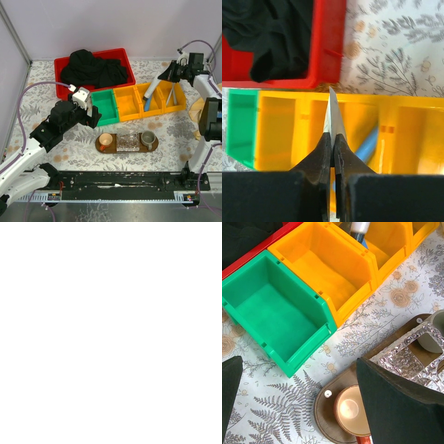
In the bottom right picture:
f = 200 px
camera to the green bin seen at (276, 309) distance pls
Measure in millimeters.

374 millimeters

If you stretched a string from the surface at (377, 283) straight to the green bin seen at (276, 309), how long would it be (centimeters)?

19.8 centimeters

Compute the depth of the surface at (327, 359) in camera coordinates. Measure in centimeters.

36.5 centimeters

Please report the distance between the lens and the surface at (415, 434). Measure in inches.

3.1 inches

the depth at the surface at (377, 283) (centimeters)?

39.5 centimeters

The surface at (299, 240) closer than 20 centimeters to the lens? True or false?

false

